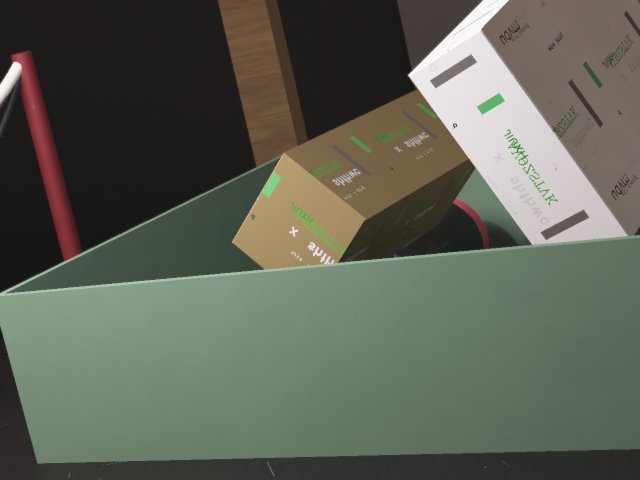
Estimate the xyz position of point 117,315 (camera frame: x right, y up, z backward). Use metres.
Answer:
(-0.130, -0.048, -1.069)

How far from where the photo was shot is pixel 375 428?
0.999 meters

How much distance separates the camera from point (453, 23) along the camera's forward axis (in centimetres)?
538.4

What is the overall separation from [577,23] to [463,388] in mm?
261

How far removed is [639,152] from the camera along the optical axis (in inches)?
41.52

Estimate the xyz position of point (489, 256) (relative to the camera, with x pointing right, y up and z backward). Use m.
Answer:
(0.095, -0.009, -0.930)

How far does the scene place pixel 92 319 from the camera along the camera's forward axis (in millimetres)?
1080

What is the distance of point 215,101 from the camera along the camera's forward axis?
200.86 inches

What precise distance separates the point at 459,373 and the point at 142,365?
0.733ft

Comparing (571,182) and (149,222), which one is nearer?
(571,182)

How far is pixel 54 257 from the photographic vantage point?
187.53 inches

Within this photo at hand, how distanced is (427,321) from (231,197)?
432 mm

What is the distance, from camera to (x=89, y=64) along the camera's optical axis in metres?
4.821

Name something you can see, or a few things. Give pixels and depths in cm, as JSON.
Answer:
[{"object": "box", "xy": [357, 189], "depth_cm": 103.1}]

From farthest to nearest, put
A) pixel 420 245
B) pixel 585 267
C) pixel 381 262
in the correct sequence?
pixel 420 245 > pixel 381 262 > pixel 585 267

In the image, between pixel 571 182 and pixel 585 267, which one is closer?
pixel 585 267

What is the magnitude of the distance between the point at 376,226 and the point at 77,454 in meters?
0.262

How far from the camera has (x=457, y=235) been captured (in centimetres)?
127.5
